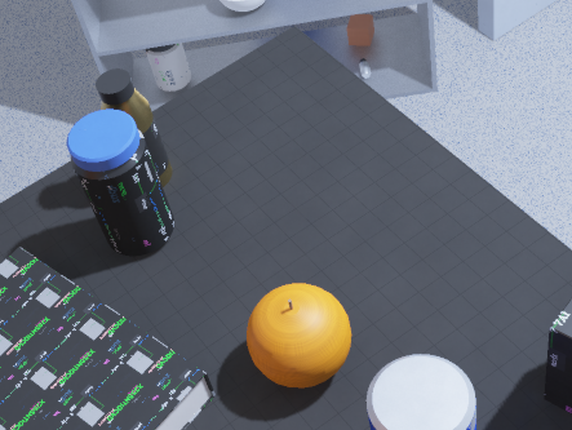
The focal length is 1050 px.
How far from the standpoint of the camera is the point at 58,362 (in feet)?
2.634

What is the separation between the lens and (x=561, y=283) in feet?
2.690

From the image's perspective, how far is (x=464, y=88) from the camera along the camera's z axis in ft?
6.997

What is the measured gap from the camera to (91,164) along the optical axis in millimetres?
809

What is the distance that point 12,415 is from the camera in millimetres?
778

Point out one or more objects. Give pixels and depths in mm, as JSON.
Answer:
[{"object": "jar", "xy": [120, 182], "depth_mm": 825}, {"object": "book", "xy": [52, 390], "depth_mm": 787}]

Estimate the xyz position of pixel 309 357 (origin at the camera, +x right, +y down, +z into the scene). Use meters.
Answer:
(0.016, 0.101, 0.746)

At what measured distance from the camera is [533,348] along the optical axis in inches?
31.01

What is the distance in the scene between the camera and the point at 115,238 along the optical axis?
880mm

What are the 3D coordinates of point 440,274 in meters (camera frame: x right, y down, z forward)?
(0.123, 0.048, 0.842)

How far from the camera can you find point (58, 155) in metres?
2.194
